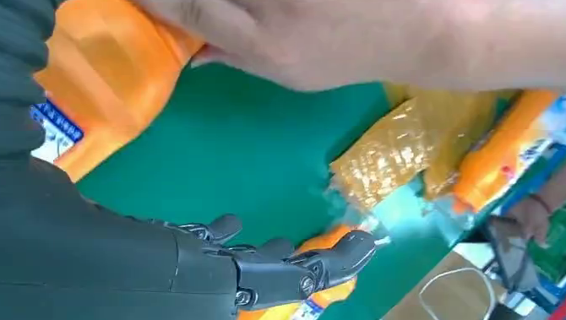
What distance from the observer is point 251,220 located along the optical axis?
1.206ft

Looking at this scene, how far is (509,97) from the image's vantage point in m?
0.525

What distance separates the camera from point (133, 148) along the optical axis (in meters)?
0.262

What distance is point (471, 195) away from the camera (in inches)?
20.63

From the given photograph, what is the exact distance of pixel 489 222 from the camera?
0.731m

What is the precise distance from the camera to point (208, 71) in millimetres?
262
